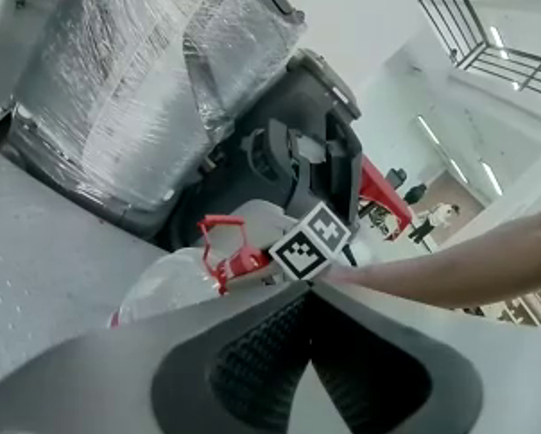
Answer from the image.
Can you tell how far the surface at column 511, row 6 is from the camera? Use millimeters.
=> I'd say 3102mm.
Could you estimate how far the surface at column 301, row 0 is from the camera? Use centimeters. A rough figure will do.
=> Estimated at 171cm.
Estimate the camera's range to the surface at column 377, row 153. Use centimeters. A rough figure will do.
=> 598cm or so.
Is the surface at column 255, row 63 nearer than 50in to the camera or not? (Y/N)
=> Y.
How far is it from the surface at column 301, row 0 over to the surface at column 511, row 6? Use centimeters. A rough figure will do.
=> Best guess: 534cm.
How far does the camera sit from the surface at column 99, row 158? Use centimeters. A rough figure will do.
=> Around 79cm.
